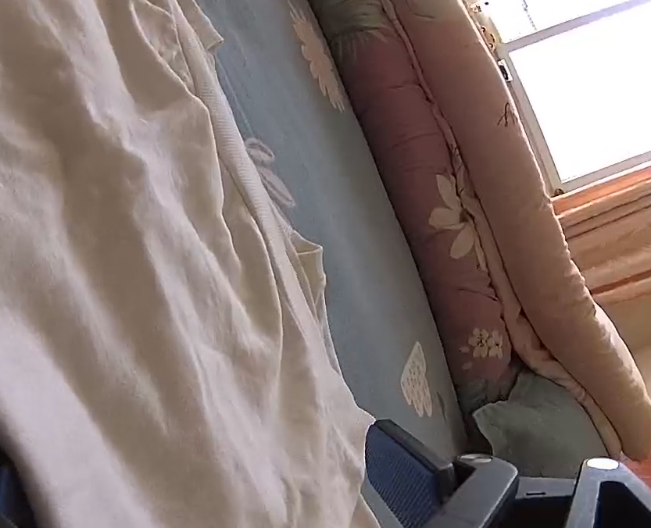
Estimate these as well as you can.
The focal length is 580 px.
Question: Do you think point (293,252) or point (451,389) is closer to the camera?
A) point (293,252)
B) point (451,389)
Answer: A) point (293,252)

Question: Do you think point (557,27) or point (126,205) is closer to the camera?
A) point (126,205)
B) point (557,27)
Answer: A) point (126,205)

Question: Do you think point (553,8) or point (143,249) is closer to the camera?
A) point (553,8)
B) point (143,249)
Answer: B) point (143,249)

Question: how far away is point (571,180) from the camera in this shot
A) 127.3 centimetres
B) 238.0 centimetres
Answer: B) 238.0 centimetres

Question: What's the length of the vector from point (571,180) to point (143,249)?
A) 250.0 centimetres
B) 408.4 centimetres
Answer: A) 250.0 centimetres

